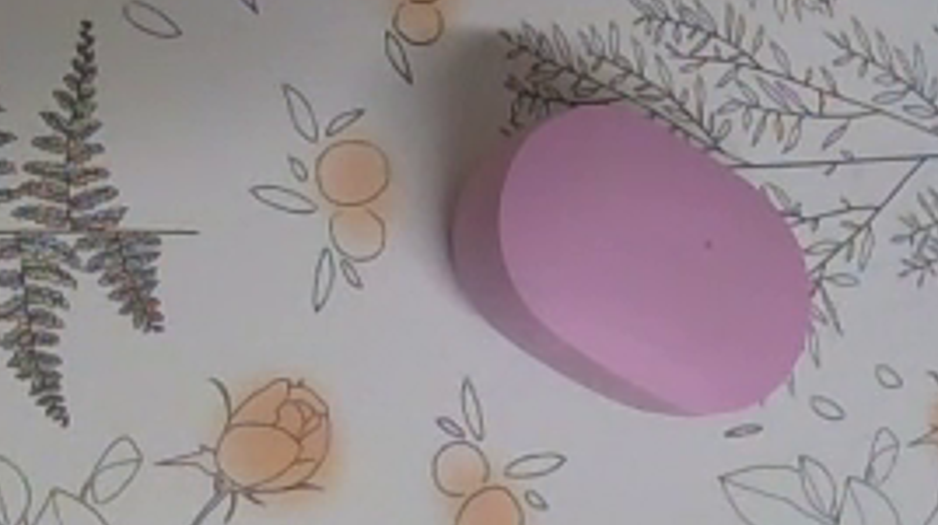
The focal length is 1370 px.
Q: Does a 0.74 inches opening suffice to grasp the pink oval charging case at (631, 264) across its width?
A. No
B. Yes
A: A.
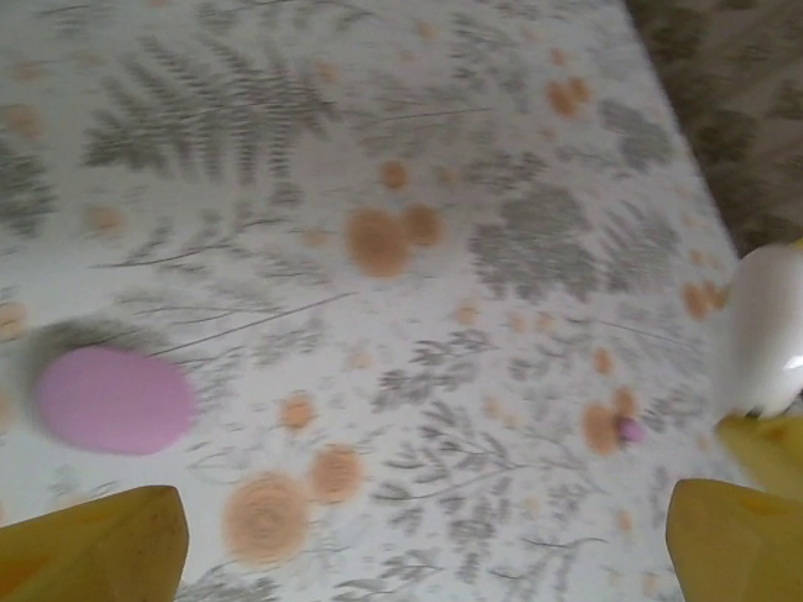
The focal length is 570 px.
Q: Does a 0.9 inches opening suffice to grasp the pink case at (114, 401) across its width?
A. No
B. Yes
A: A.
